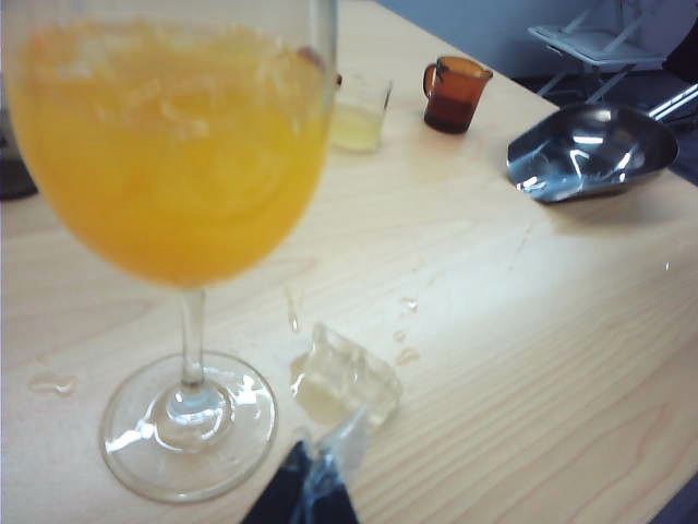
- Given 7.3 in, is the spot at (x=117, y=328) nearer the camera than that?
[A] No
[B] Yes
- [A]
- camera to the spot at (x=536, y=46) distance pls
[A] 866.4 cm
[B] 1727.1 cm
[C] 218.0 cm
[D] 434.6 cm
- [C]
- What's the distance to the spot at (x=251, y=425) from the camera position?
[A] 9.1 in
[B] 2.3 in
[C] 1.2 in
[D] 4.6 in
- [A]
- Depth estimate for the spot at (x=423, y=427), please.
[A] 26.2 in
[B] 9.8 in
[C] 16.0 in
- [B]
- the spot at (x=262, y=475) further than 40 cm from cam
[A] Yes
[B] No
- [B]
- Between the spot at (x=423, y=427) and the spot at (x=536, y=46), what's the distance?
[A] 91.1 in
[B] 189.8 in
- [A]
